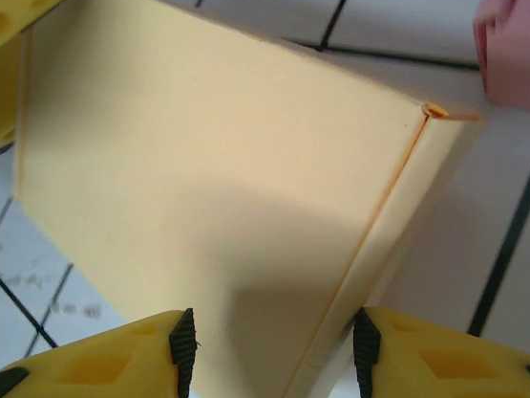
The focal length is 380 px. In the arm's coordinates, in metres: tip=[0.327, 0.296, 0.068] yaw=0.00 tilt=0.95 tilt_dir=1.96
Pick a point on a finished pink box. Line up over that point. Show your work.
Finished pink box: at (523, 20)
Where the gripper would land: (274, 329)
Offset right in the image ≈ 0.071 m
Offset up in the image ≈ 0.074 m
Image right, in the arm's axes = (cos(yaw), sin(yaw)) = (cos(0.00), sin(0.00)) = (1.000, 0.000)
Image up, in the arm's axes = (-sin(yaw), cos(yaw)) = (0.000, 1.000)
Move = offset right · image right + offset up · image up = 0.071 · (1.000, 0.000) + 0.074 · (0.000, 1.000) = (0.071, 0.074) m
New position = tip + move = (0.327, 0.296) + (0.071, 0.074) = (0.398, 0.370) m
Distance to move = √(0.071² + 0.074²) = 0.103 m
Lined up already (within 0.02 m)? 0.103 ≥ 0.02, so no
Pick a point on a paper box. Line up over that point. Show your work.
Paper box: at (218, 171)
Where the gripper would land: (274, 329)
Offset right in the image ≈ -0.008 m
Offset up in the image ≈ 0.039 m
Image right, in the arm's axes = (cos(yaw), sin(yaw)) = (cos(0.00), sin(0.00)) = (1.000, 0.000)
Image up, in the arm's axes = (-sin(yaw), cos(yaw)) = (0.000, 1.000)
Move = offset right · image right + offset up · image up = -0.008 · (1.000, 0.000) + 0.039 · (0.000, 1.000) = (-0.008, 0.039) m
New position = tip + move = (0.327, 0.296) + (-0.008, 0.039) = (0.319, 0.335) m
Distance to move = √((-0.008)² + 0.039²) = 0.040 m
Lined up already (within 0.02 m)? 0.040 ≥ 0.02, so no
